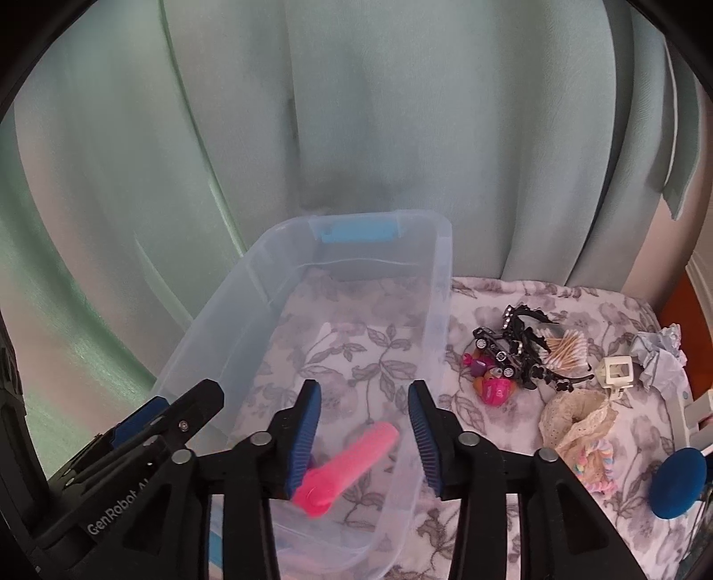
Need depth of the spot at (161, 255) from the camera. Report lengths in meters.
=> 0.25 m
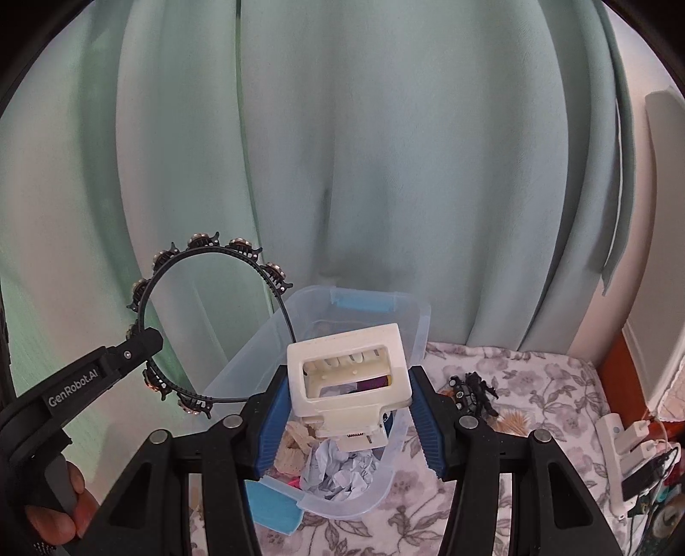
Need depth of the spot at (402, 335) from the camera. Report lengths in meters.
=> 0.39 m
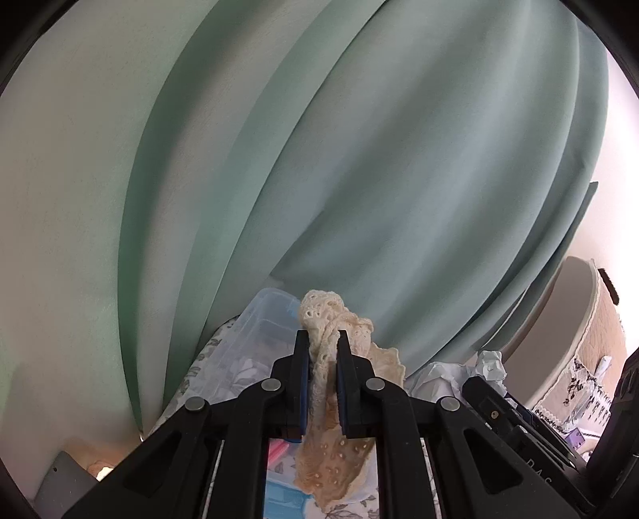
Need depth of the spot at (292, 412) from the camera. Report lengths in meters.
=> 0.07 m
